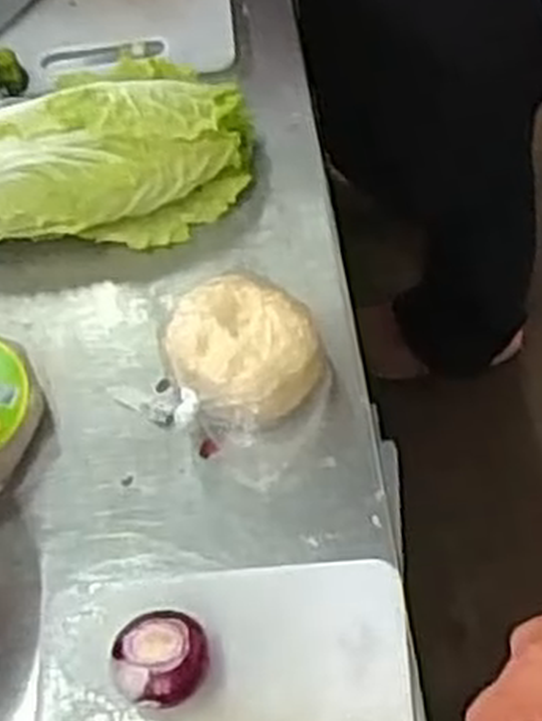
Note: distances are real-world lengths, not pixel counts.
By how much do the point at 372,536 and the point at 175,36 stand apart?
0.437 meters

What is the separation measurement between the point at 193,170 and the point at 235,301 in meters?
0.117

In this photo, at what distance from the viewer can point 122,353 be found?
737 millimetres

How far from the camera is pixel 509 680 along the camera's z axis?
48.9 cm

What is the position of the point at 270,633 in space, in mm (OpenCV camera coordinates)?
(1, 149, 630)

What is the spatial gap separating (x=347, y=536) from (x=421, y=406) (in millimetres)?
938

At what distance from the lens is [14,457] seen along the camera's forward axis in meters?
0.697

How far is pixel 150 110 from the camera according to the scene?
28.88 inches

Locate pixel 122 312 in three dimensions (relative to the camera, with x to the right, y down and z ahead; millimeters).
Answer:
(-98, -33, 754)

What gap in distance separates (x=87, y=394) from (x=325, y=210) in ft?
0.672

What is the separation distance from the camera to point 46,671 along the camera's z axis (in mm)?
633

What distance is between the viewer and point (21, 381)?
0.699 meters

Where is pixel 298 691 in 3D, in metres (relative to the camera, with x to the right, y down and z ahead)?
(0.016, 0.176, 0.612)

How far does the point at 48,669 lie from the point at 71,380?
183 millimetres

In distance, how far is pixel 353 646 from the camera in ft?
2.025

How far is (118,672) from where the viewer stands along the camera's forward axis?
59.9 cm

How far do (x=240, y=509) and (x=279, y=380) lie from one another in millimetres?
79

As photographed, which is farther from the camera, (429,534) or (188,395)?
(429,534)

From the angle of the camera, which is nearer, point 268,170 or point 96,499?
point 96,499

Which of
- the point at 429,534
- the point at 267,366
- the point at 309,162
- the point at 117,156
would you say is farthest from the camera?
the point at 429,534

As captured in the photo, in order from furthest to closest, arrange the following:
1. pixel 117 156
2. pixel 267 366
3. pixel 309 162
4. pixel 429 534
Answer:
pixel 429 534
pixel 309 162
pixel 117 156
pixel 267 366

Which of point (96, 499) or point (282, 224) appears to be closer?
point (96, 499)

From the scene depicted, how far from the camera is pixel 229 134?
2.452ft
